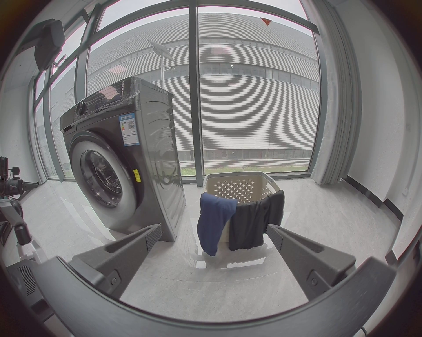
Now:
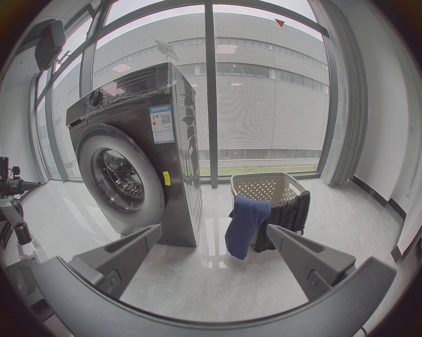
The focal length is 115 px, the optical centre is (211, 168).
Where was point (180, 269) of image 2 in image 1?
[157, 262]
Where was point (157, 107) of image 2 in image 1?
[124, 115]
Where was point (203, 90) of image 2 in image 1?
[187, 92]
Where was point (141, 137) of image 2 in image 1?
[115, 141]
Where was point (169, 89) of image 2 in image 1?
[132, 100]
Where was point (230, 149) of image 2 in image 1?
[215, 149]
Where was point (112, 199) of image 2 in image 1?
[97, 193]
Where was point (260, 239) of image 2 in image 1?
[231, 238]
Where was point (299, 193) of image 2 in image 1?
[274, 192]
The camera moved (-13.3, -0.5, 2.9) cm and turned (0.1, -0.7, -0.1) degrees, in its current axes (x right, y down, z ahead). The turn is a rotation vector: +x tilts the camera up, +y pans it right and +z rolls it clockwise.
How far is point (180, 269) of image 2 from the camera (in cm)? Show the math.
Same point in image 1: (157, 262)
Lens distortion: too large to triangulate
Estimated depth: about 45.9 cm
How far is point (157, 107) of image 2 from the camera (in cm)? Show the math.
Same point in image 1: (124, 115)
Lens distortion: too large to triangulate
Estimated depth: about 27.8 cm
